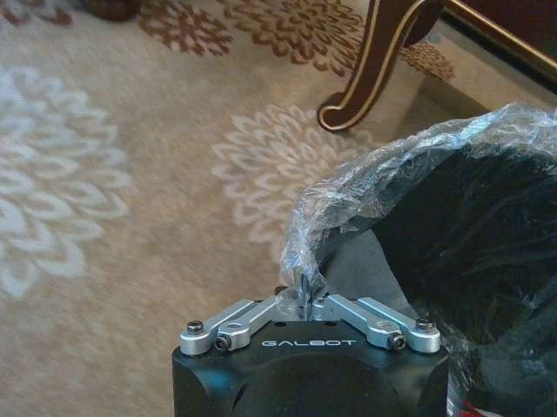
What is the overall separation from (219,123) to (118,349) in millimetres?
431

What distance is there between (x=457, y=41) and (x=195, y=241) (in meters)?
1.56

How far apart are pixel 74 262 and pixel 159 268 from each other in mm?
101

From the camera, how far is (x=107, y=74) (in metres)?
0.63

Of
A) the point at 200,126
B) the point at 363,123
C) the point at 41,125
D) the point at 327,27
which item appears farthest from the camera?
the point at 327,27

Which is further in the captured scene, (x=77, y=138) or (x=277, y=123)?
(x=277, y=123)

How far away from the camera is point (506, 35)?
51.6cm

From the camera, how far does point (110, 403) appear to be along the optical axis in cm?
35.8

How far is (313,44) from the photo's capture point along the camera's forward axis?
986 millimetres

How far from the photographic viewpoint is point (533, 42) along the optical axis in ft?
1.66

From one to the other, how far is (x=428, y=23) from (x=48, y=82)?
1.15 meters

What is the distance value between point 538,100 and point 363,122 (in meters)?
1.09

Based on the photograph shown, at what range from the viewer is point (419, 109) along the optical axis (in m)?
0.98

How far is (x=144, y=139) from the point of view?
57.4 cm

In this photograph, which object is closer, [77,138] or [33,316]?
[33,316]

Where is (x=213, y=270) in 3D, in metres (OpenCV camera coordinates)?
(-0.095, 0.080, 0.484)

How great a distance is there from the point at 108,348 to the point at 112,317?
36 millimetres

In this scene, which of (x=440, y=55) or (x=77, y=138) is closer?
(x=77, y=138)

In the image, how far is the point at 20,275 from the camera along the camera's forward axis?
39.6 centimetres

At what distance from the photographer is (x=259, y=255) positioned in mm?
524

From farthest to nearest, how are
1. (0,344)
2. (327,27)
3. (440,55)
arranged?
1. (440,55)
2. (327,27)
3. (0,344)

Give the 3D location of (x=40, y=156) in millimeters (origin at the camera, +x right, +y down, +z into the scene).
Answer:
(-345, -82, 489)

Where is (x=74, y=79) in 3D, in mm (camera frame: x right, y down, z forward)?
(-360, -235, 593)
